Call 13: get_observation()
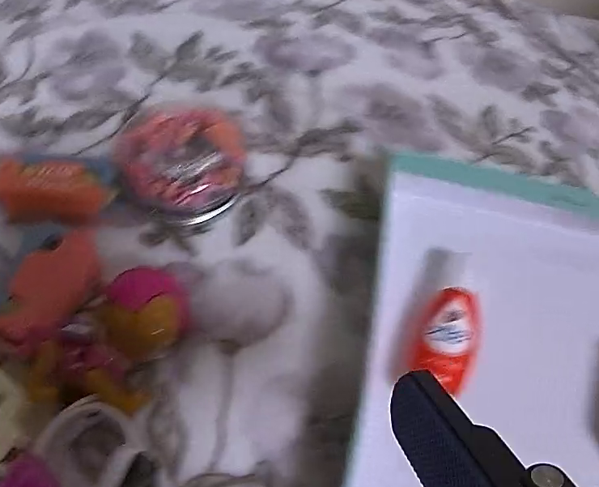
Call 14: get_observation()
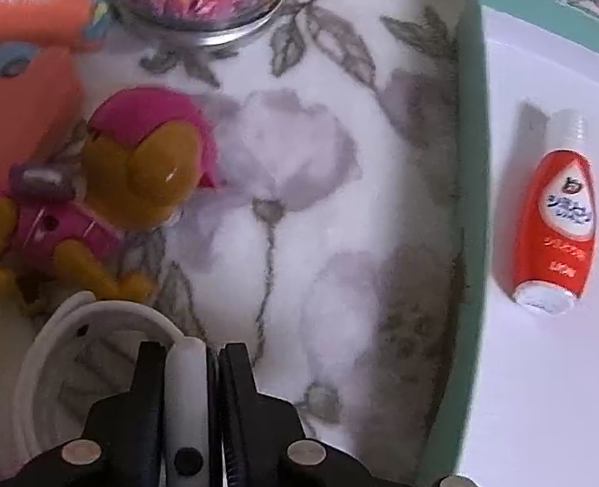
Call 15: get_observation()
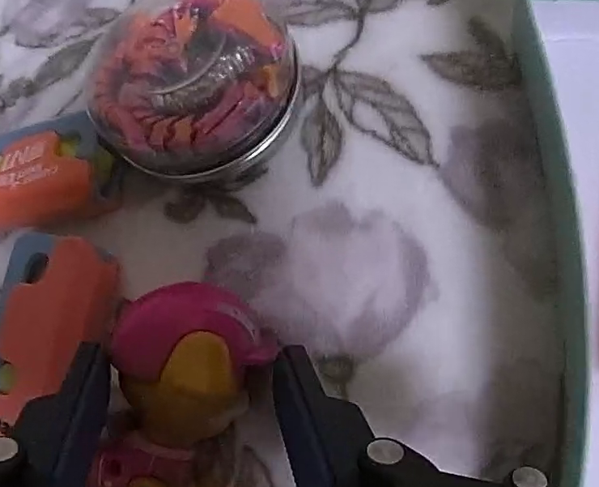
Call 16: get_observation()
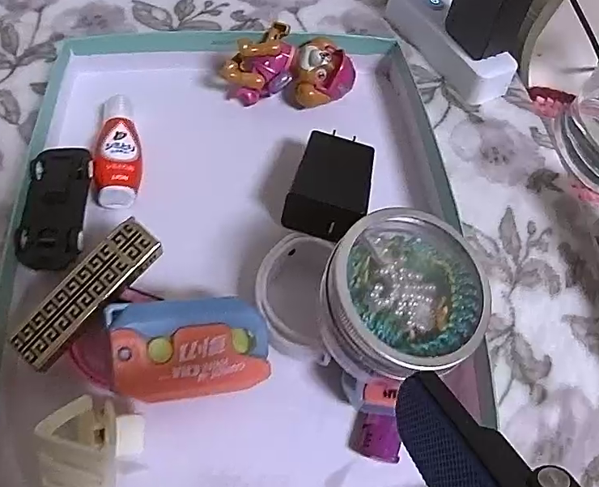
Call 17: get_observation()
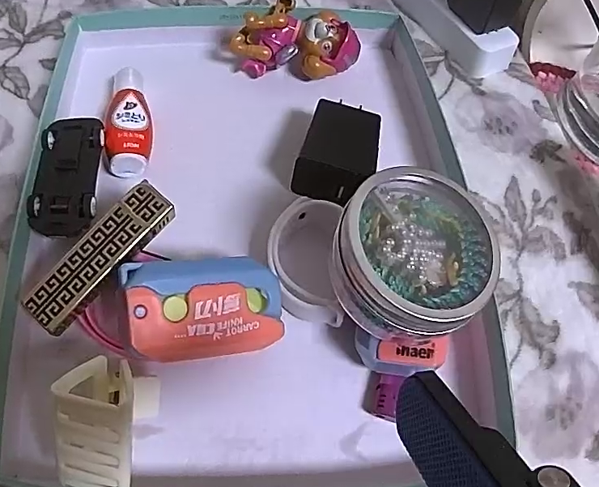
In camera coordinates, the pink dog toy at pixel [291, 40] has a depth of 30.0 centimeters.
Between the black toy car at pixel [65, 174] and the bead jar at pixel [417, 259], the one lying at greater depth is the black toy car.
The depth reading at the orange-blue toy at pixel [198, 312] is 19.8 centimeters.
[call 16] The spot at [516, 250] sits 29.2 centimeters from the camera.
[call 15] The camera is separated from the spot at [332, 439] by 8.6 centimeters.
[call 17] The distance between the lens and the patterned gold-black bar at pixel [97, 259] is 20.5 centimeters.
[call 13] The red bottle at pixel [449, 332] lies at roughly 21.0 centimeters from the camera.
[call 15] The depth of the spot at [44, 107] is 19.1 centimeters.
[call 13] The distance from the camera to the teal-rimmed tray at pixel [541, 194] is 25.9 centimeters.
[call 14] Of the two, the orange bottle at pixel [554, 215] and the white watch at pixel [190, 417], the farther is the orange bottle.
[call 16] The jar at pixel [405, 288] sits 19.7 centimeters from the camera.
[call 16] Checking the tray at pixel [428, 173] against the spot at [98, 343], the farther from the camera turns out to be the tray at pixel [428, 173].
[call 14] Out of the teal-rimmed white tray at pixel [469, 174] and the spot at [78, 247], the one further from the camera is the teal-rimmed white tray at pixel [469, 174].
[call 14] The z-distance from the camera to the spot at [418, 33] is 19.1 centimeters.
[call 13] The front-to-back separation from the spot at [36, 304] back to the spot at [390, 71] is 13.4 centimeters.
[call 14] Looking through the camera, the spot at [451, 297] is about 15.3 centimeters away.
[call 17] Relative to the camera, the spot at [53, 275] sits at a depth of 20.0 centimeters.
